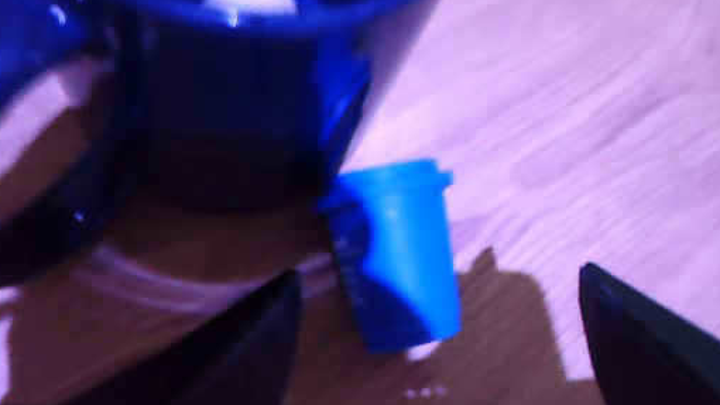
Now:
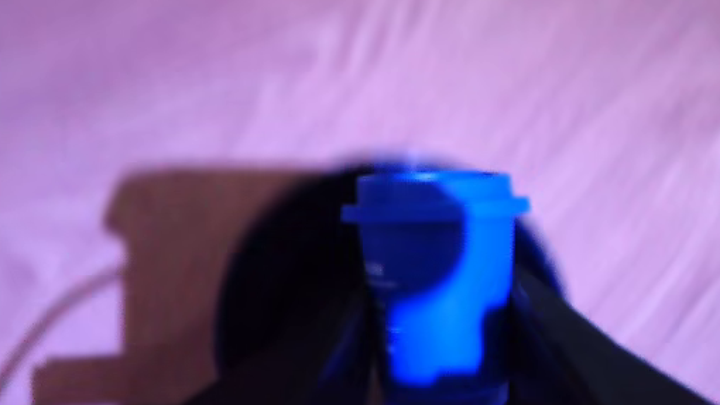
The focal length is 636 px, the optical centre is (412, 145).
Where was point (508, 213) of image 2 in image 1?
moved
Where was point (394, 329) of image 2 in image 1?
moved
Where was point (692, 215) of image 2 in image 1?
[653, 31]
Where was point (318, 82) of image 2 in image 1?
out of view
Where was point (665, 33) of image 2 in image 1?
out of view
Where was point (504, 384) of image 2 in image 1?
on the gripper
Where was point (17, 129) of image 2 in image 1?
out of view
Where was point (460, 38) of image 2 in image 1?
out of view
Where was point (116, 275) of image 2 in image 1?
out of view
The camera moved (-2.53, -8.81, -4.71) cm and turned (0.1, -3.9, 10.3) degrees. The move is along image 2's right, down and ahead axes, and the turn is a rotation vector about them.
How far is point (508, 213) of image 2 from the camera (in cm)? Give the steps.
Same point in image 1: it moved, so can't triangulate
Depth ~ 10.7 cm
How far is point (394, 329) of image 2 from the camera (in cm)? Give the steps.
Same point in image 1: it moved, so can't triangulate
Depth ~ 10.8 cm
